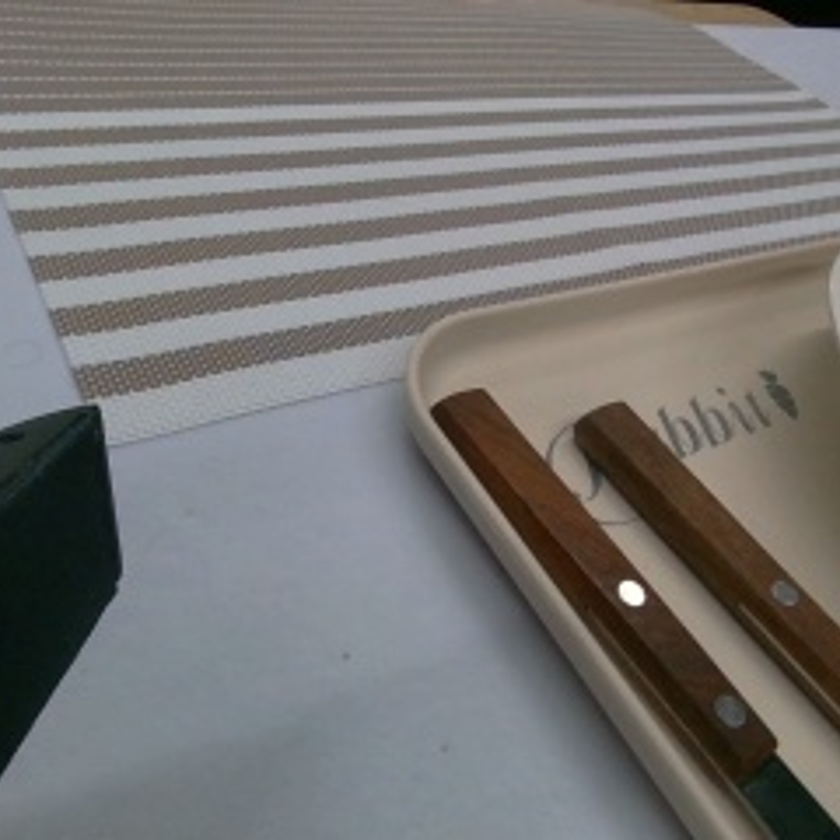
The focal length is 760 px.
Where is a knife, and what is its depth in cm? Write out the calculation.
Position in the image: (680, 684)
Edges: (604, 648), (661, 601)
Size in pixels = √((661 - 604)² + (648 - 601)²) = 74 px
Actual size ≈ 1.5 cm
Depth = focal length × actual size / size in pixels = 760 × 1.5 / 74 = 15.4 cm
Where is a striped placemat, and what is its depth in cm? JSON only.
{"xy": [309, 173], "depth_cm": 26.7}
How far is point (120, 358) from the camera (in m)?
0.186
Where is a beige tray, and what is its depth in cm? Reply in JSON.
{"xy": [691, 341], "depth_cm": 24.1}
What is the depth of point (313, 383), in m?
0.196
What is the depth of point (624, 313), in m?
0.238
